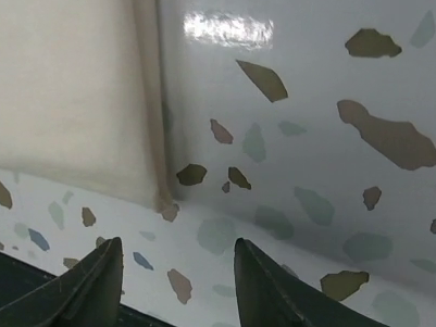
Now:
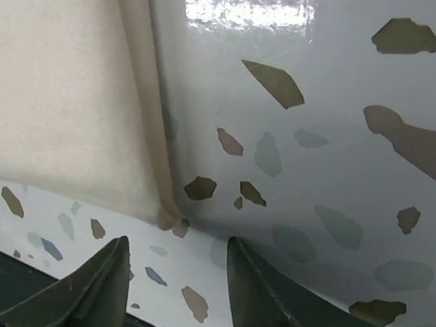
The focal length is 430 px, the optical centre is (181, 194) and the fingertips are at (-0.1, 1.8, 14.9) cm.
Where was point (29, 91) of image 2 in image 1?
[44, 83]
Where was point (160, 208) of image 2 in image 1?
[156, 190]
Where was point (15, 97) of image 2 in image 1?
[29, 88]
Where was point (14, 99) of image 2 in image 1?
[27, 90]
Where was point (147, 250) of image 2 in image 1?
[136, 235]
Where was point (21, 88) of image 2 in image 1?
[35, 80]
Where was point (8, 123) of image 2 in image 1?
[17, 113]
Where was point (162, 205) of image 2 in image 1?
[158, 188]
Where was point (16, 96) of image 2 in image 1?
[30, 87]
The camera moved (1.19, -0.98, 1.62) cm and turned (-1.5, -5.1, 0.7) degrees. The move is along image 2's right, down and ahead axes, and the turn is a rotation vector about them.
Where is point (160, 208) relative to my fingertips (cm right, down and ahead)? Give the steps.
In image 1: (156, 190)
Lens distortion: small
Corrected for the turn = (156, 190) rotated by (1.5, 5.1, -0.7) degrees = (194, 179)
Parallax in x = 194 - 160 = 34 px
Pixels from centre = 194 - 181 = 13 px
Depth = (focal length * move right - pixels from centre * move ahead) / parallax = (430 * 1.19 - 13 * 1.62) / 34 = (511.7 - 21.06) / 34 = 490.64 / 34 = 14.4 cm
Right of the camera = (x - centre x) * depth / focal length = (160 - 181) * 14.4 / 430 = -0.7 cm
Down from the camera = (y - centre y) * depth / focal length = (208 - 194) * 14.4 / 430 = 0.5 cm
From the fingertips = (right, down, depth) - fingertips = (-0.7, 0.5, 14.4) - (-0.1, 1.8, 14.9) = (-0.6, -1.3, -0.5) cm
Between the fingers? maybe
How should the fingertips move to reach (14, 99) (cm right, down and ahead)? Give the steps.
In image 1: (27, 90)
Lens distortion: small
Corrected for the turn = (27, 90) rotated by (1.5, 5.1, -0.7) degrees = (67, 83)
Parallax in x = 67 - 14 = 53 px
Pixels from centre = 67 - 181 = -114 px
Depth = (focal length * move right - pixels from centre * move ahead) / parallax = (430 * 1.19 - (-114) * 1.62) / 53 = (511.7 - (-184.68)) / 53 = 696.38 / 53 = 13.1 cm
Right of the camera = (x - centre x) * depth / focal length = (14 - 181) * 13.1 / 430 = -5.1 cm
Down from the camera = (y - centre y) * depth / focal length = (99 - 194) * 13.1 / 430 = -2.9 cm
From the fingertips = (right, down, depth) - fingertips = (-5.1, -2.9, 13.1) - (-0.1, 1.8, 14.9) = (-5.0, -4.7, -1.8) cm
Between the fingers? no
